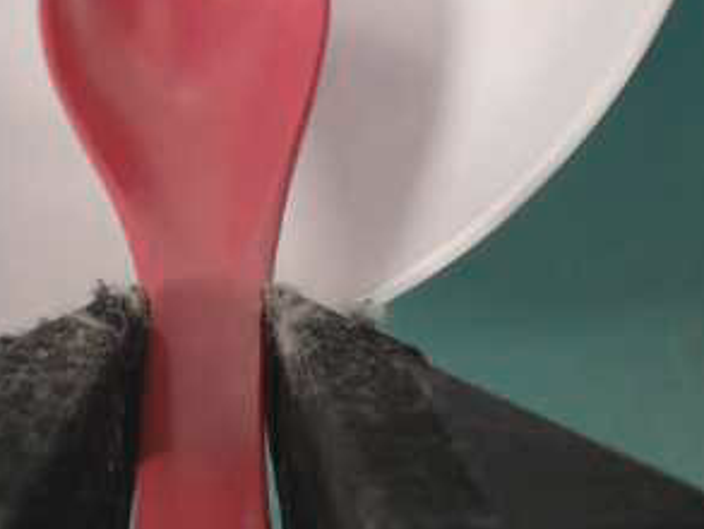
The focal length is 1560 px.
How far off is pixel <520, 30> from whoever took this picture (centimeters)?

19.1 cm.

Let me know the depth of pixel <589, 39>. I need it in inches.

7.0 in.

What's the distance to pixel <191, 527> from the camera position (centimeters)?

15.3 cm.

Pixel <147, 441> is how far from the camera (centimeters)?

15.7 cm.

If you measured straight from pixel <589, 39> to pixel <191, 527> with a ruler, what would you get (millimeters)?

70 mm.

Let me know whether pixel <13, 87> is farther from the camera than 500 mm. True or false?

False.

